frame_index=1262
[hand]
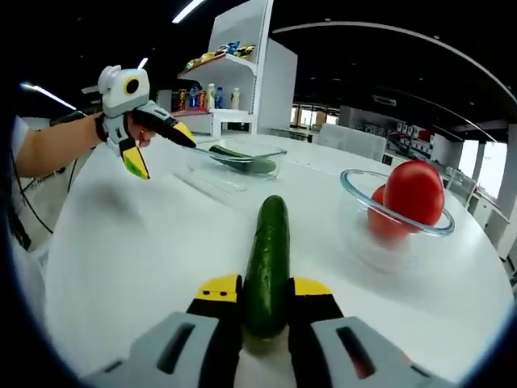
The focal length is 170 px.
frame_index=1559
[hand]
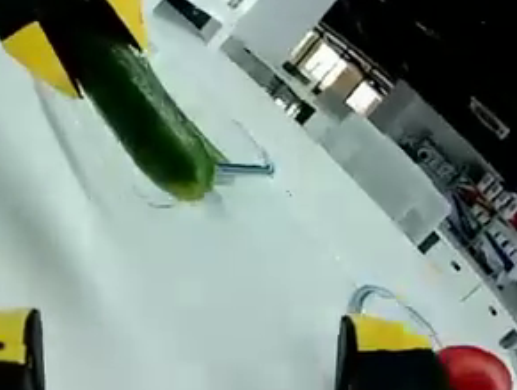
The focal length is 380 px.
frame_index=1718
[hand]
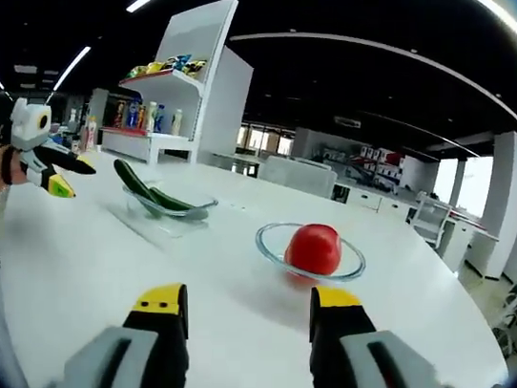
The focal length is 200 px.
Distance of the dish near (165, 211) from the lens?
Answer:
It's about 30.5 centimetres away.
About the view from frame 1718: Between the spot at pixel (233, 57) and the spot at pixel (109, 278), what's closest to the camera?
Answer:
the spot at pixel (109, 278)
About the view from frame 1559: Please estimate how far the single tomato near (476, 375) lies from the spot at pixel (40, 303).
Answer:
~21.0 centimetres
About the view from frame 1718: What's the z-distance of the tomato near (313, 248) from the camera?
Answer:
Looks like 21.4 centimetres.
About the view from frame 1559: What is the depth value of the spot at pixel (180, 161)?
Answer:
Estimated at 15.6 centimetres.
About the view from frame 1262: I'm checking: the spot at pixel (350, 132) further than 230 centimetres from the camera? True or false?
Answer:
false
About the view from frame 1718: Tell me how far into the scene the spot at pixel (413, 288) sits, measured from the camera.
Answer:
That's 28.4 centimetres.
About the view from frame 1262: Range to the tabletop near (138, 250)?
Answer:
Close to 12.5 centimetres.
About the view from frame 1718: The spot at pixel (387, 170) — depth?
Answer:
Approximately 556.7 centimetres.
